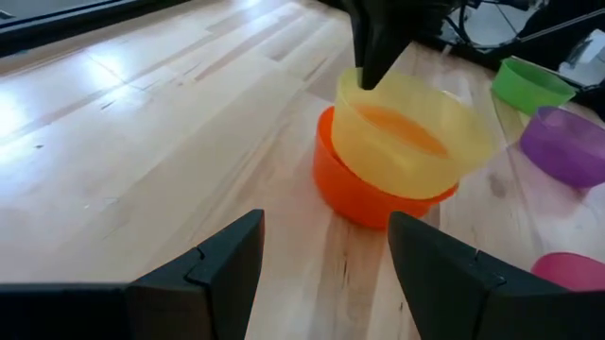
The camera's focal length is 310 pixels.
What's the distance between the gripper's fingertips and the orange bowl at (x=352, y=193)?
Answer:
About 11 cm.
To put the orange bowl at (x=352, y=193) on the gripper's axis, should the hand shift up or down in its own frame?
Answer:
Down.
